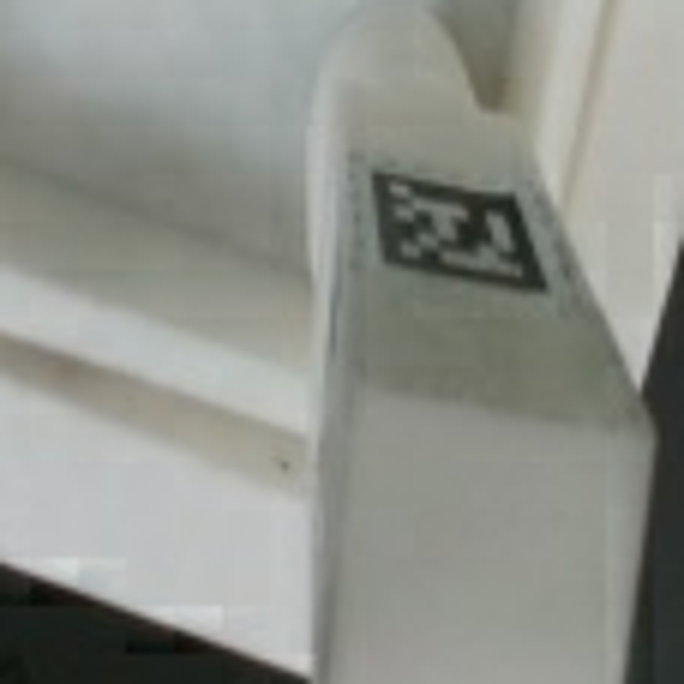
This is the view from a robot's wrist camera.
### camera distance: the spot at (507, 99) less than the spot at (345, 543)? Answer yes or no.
no

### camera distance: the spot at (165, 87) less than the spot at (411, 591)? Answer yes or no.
no

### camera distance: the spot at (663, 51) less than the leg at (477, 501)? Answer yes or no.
no

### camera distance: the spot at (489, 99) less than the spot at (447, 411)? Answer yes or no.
no

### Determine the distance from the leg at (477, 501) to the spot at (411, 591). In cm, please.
about 0.8 cm

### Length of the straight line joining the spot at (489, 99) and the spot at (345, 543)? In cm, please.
about 10.1 cm

